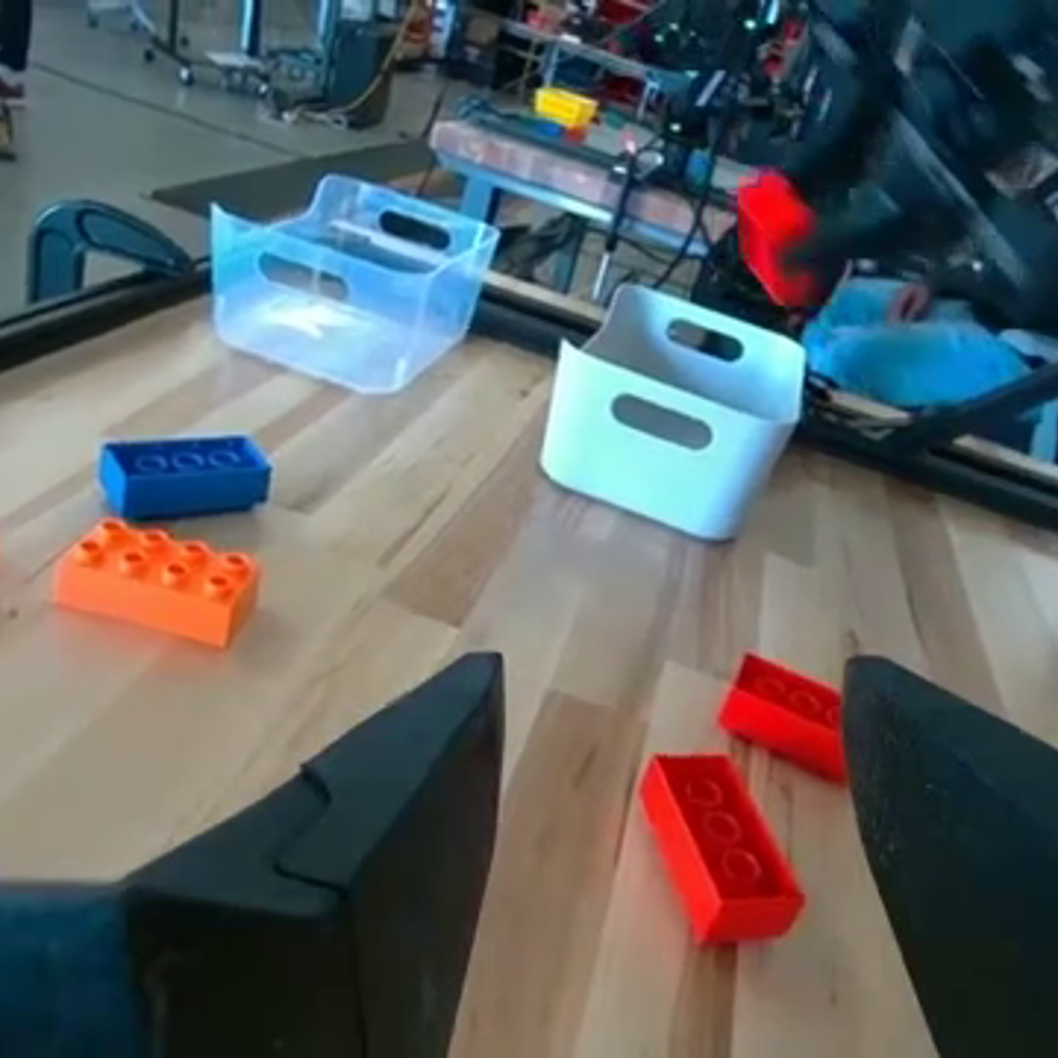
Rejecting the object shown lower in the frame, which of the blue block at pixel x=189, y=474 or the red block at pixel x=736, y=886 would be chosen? The blue block
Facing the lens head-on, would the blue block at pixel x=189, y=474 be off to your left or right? Right
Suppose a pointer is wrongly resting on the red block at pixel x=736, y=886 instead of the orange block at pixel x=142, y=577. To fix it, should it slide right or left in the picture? Left
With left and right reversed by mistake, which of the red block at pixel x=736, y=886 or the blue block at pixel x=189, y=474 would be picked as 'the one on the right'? The blue block
